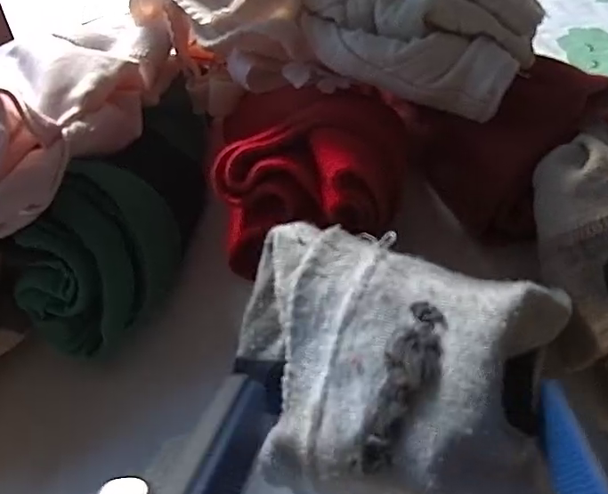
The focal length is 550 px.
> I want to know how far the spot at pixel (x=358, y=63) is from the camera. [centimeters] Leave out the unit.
15
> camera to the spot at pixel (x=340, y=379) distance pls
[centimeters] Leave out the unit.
11
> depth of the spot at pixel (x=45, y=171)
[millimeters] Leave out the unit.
138
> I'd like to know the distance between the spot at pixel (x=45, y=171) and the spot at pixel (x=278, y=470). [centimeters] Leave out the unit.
10
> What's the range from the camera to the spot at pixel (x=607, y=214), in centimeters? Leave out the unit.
13
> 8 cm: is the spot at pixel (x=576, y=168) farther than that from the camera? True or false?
true
